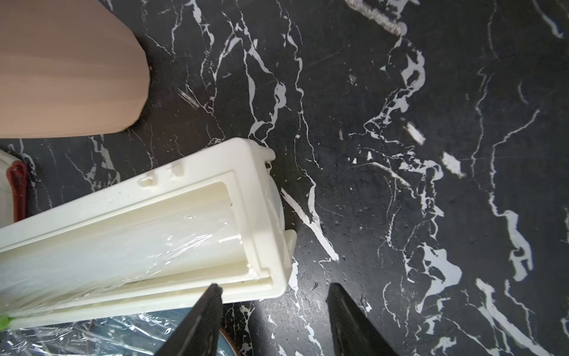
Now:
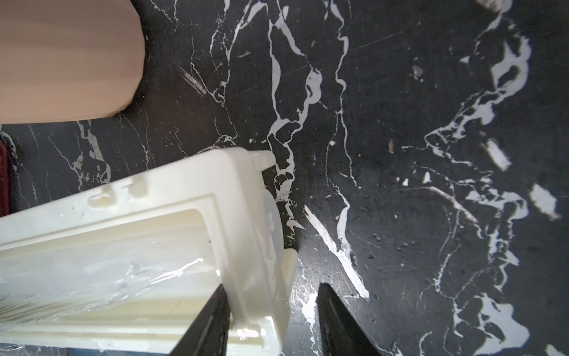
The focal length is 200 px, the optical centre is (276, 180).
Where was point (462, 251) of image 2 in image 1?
[402, 210]
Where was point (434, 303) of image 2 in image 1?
[388, 257]
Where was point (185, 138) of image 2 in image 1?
[182, 144]
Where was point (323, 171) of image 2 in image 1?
[293, 159]
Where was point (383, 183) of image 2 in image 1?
[339, 163]
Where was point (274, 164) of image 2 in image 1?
hidden
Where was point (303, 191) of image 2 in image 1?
[279, 176]
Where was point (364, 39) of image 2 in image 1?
[313, 58]
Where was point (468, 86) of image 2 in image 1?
[387, 86]
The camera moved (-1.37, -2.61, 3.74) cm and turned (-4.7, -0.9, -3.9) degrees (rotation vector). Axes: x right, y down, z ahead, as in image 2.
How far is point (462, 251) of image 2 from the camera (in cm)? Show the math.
In image 1: (402, 210)
Lens distortion: small
Without the rotation = (402, 210) rotated by (4.7, 0.9, 3.9) degrees = (403, 202)
Shift in x = 403 - 462 = -59 px
Pixels from centre = 403 - 276 = 127 px
Depth = (focal length * move right - pixels from centre * move ahead) / shift = (200 * (-1.37) - 127 * 3.74) / (-59) = (-274 - 474.98) / (-59) = -748.98 / (-59) = 12.7 cm
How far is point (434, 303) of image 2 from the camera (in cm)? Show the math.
In image 1: (388, 257)
Lens distortion: small, but non-square pixels can throw off triangulation
Depth ~ 14.0 cm
